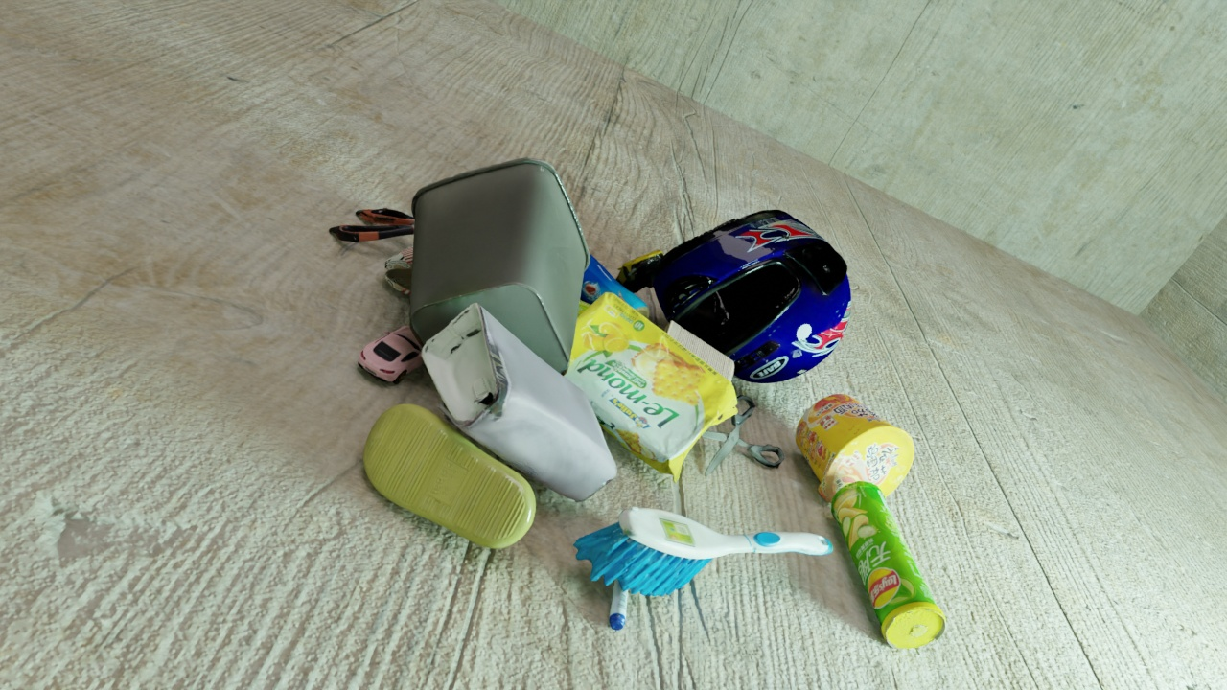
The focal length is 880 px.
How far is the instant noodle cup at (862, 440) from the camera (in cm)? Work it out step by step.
Edge pixels: (797, 445), (914, 445)
Real size across the view ≈ 16.1 cm
Size in pixels = 914 − 797 = 117 px
Distance from the camera = focal length × real size / size in pixels = 880 × 16.1 / 117 = 121.1 cm
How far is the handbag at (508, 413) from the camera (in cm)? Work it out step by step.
Edge pixels: (433, 336), (607, 483)
Real size across the view ≈ 23.8 cm
Size in pixels = √((607 − 433)² + (483 − 336)²) = 228 px
Distance from the camera = focal length × real size / size in pixels = 880 × 23.8 / 228 = 91.9 cm
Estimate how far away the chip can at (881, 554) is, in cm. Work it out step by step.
Edge pixels: (842, 486), (924, 645)
Real size across the view ≈ 21.8 cm
Size in pixels = √((924 − 842)² + (645 − 486)²) = 179 px
Distance from the camera = focal length × real size / size in pixels = 880 × 21.8 / 179 = 107.2 cm
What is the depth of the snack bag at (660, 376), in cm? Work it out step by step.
Edge pixels: (581, 303), (731, 416)
Real size across the view ≈ 23.9 cm
Size in pixels = √((731 − 581)² + (416 − 303)²) = 188 px
Distance from the camera = focal length × real size / size in pixels = 880 × 23.9 / 188 = 111.9 cm
